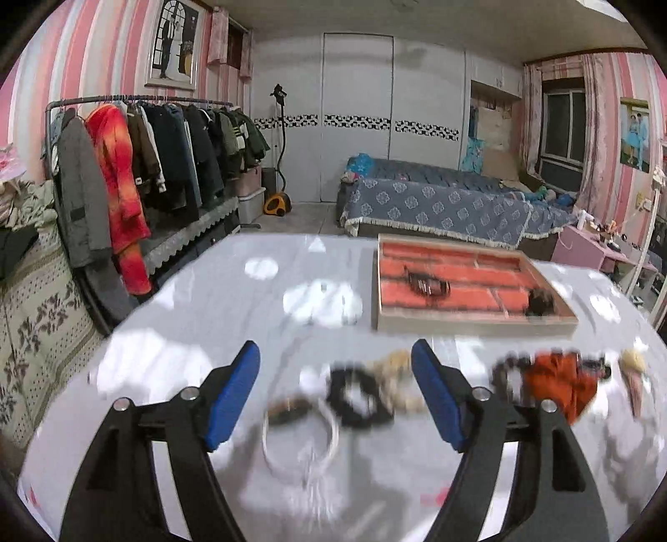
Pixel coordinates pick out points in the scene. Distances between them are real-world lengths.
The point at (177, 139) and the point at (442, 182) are 246 centimetres apart.
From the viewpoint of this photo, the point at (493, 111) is 262 centimetres away.
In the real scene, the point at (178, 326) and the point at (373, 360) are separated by 25 centimetres, point to point.
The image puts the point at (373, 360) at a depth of 27 centimetres.
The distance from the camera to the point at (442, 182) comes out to 245 centimetres.
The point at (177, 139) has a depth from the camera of 119 centimetres.
